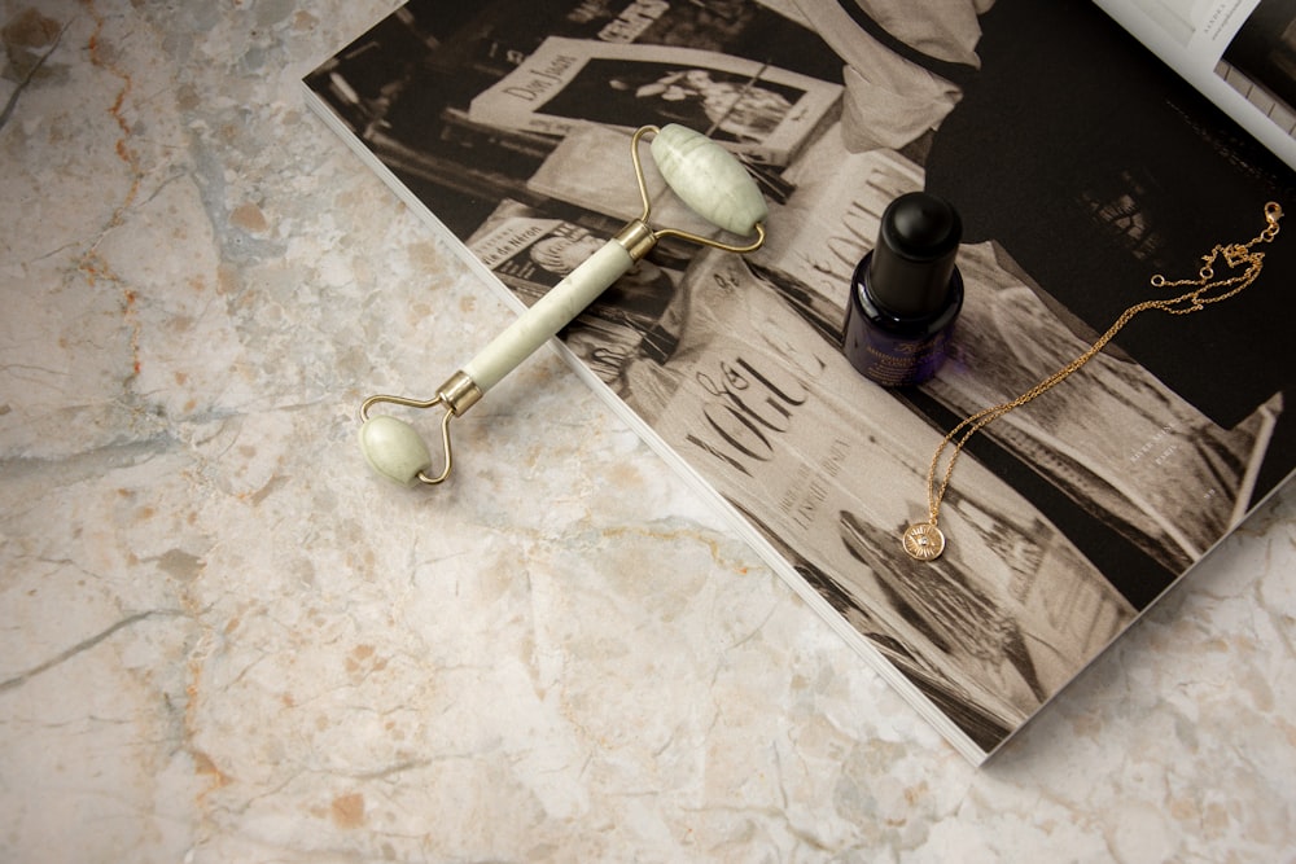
What's the 3D distance the serum bottle located at (905, 293) to the gold necklace located at (1181, 305)?
A. 6.8 centimetres
B. 9.8 centimetres
=> B. 9.8 centimetres
Estimate how far from the lens the black bottle cap is.
A. 31.8 centimetres
B. 50.3 centimetres
=> B. 50.3 centimetres
Compute the depth of the gold necklace in camera coordinates.
A. 56.3 centimetres
B. 132.7 centimetres
C. 86.4 centimetres
=> A. 56.3 centimetres
Could you estimate how far pixel (285, 48) is from the camera?
A. 130.6 centimetres
B. 31.4 centimetres
C. 15.4 centimetres
D. 64.1 centimetres
=> D. 64.1 centimetres
What's the depth of the serum bottle located at (905, 293) in this frame?
A. 31.4 centimetres
B. 19.0 centimetres
C. 51.9 centimetres
D. 11.5 centimetres
=> C. 51.9 centimetres
At what distance from the camera does the jade face roller appear?
A. 20.7 centimetres
B. 34.2 centimetres
C. 56.6 centimetres
=> C. 56.6 centimetres
Depth of pixel (925, 525) from the viewer?
A. 54.7 centimetres
B. 35.3 centimetres
=> A. 54.7 centimetres
